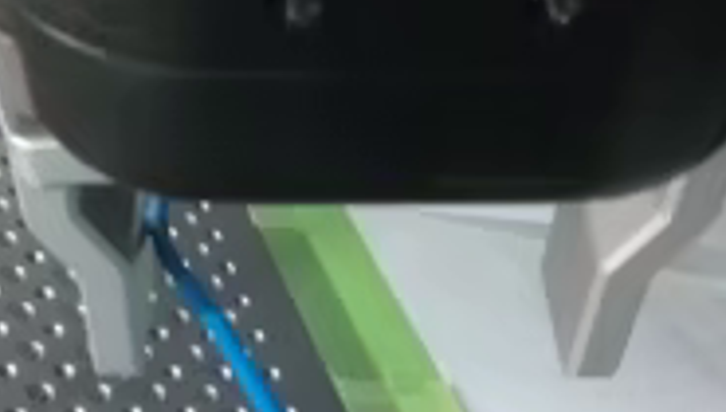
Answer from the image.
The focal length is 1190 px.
Distance, the surface at (437, 410) to the surface at (363, 241)?
A: 4.9 centimetres
B: 10.2 centimetres
Answer:
B
Where along the depth axis is the surface at (465, 355), counting from the camera?
A: 81.6 centimetres
B: 49.4 centimetres
Answer:
B
Tell me how far into the scene the surface at (260, 323) sits, measured from the camera.
A: 46.1 centimetres
B: 73.4 centimetres
Answer:
A
